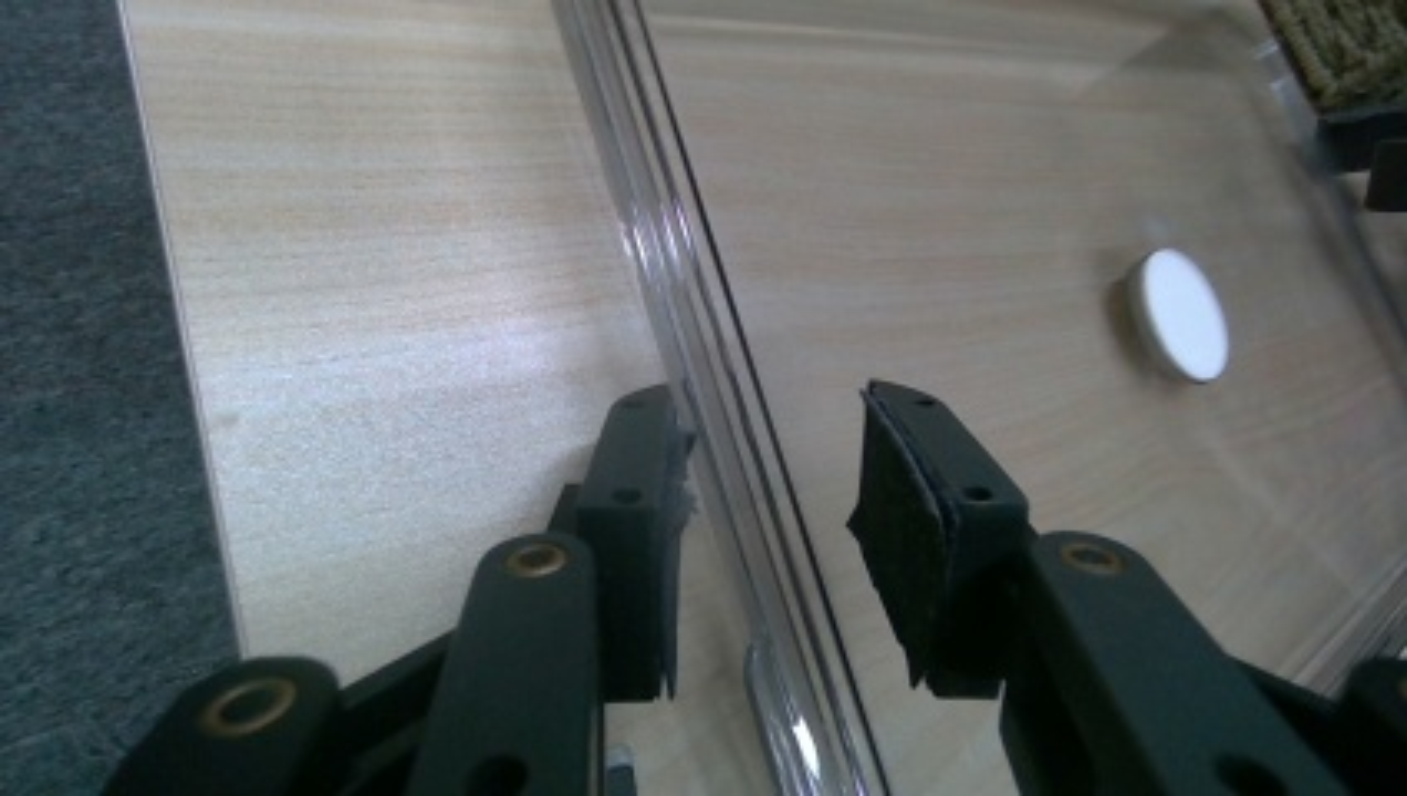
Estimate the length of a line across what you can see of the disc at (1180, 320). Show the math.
Physical size ≈ 3.4 cm
Endpoints: (1149, 257), (1210, 379)
Size in pixels = sqrt((1210 - 1149)^2 + (379 - 257)^2) = 136 px
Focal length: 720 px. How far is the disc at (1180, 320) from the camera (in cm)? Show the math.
Depth = focal length * physical size / size in pixels = 720 * 3.4 / 136 = 18.0 cm
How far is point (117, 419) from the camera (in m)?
0.61
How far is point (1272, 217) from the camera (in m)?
0.25
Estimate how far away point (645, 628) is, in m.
0.07
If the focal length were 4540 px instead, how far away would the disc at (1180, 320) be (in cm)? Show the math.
Depth = focal length * physical size / size in pixels = 4540 * 3.4 / 136 = 113.5 cm
